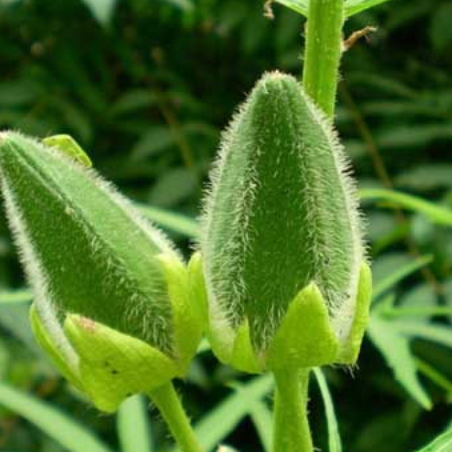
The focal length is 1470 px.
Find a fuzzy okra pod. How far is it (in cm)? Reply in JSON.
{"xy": [284, 238], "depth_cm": 25.9}
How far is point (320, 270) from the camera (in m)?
0.259
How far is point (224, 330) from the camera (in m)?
0.261
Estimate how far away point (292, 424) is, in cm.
26.2
